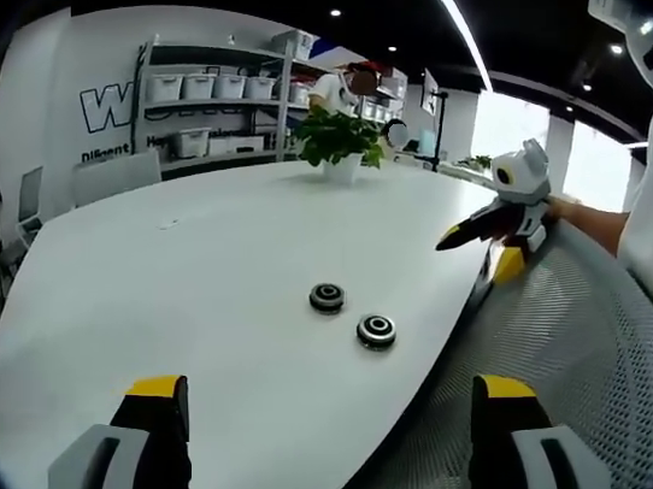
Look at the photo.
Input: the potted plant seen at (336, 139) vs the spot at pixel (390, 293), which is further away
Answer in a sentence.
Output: Of the potted plant seen at (336, 139) and the spot at pixel (390, 293), the more remote from the camera is the potted plant seen at (336, 139).
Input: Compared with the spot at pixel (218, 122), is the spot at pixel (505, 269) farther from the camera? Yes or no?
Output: No.
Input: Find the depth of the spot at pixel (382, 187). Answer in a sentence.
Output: The distance from the camera to the spot at pixel (382, 187) is 40.0 inches.
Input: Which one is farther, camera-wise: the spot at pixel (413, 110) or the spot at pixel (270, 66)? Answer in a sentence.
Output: Ranking the spot at pixel (413, 110) and the spot at pixel (270, 66) by depth, the farther comes out as the spot at pixel (413, 110).
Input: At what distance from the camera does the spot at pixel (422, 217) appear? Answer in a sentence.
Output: The distance between the camera and the spot at pixel (422, 217) comes out to 27.2 inches.
